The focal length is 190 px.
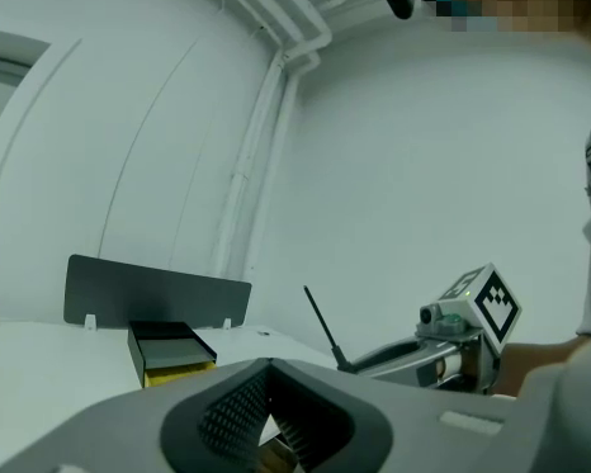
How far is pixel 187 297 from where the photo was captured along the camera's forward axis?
26.82 inches

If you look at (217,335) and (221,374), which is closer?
(221,374)

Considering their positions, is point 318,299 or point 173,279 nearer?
point 173,279

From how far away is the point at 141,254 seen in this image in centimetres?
63.7

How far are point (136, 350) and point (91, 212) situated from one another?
0.548 metres

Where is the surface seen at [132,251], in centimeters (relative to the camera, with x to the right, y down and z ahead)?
(-65.1, 4.3, 60.7)

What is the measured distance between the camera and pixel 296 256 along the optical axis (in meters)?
1.129

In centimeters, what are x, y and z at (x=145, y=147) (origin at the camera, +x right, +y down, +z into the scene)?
(-61.4, -40.2, 64.1)

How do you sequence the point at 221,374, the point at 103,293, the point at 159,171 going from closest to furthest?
the point at 221,374, the point at 103,293, the point at 159,171

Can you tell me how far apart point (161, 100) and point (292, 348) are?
1330 mm

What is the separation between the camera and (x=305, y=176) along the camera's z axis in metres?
1.279

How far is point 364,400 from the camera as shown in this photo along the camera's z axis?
49mm

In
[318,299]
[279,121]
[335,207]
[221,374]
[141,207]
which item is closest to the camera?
[221,374]

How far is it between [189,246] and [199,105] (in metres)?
0.734

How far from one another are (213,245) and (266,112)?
2.938 feet

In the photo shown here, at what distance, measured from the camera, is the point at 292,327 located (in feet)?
3.275

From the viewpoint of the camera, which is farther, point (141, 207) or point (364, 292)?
point (364, 292)

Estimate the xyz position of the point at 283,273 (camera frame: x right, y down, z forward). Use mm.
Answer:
(-70, 220, 1132)

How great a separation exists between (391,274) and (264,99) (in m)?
1.254

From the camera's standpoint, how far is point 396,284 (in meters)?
0.830

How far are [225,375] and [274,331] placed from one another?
1.072 m

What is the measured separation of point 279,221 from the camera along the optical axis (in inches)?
49.82

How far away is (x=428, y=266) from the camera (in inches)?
30.82
